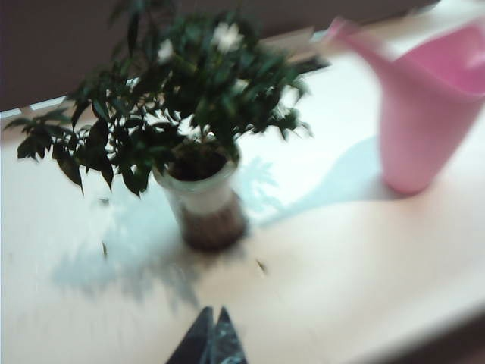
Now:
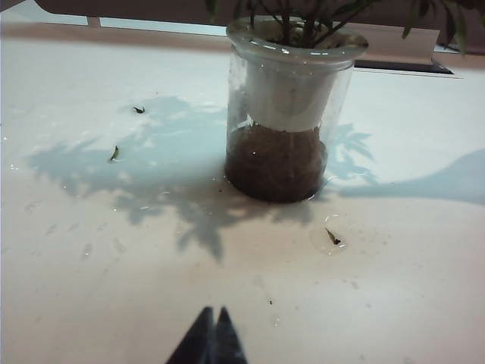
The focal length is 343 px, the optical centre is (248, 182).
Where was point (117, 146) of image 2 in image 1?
[103, 242]
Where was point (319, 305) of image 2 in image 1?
[259, 313]
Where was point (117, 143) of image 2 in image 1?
[101, 239]
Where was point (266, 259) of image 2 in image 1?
[224, 294]
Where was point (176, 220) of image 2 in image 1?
[163, 288]
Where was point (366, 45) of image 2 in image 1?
[238, 157]
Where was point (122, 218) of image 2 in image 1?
[130, 299]
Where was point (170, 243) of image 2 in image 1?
[166, 305]
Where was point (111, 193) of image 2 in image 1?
[116, 283]
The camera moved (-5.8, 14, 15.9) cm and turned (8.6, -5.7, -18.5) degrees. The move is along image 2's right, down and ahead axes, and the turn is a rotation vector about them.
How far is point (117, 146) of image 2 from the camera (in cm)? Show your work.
Match in image 1: (103, 242)
Lens distortion: small
Corrected for the turn = (103, 242) rotated by (-8.6, 5.7, 18.5) degrees = (119, 248)
Disparity in y = 248 - 146 = 102 px
Pixels from centre = 248 - 182 = 66 px
Depth = (focal length * move down - pixels from centre * move ahead) / disparity = (343 * 14 - 66 * 15.9) / 102 = (4802 - 1049.4) / 102 = 3752.6 / 102 = 36.8 cm
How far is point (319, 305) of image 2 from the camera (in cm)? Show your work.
Match in image 1: (259, 313)
Lens distortion: small
Corrected for the turn = (259, 313) rotated by (-8.6, 5.7, 18.5) degrees = (241, 378)
Disparity in x = 241 - 319 = -78 px
Pixels from centre = 241 - 248 = -7 px
Depth = (focal length * move right - pixels from centre * move ahead) / disparity = (343 * (-5.8) - (-7) * 15.9) / (-78) = (-1989.4 - (-111.3)) / (-78) = -1878.1 / (-78) = 24.1 cm
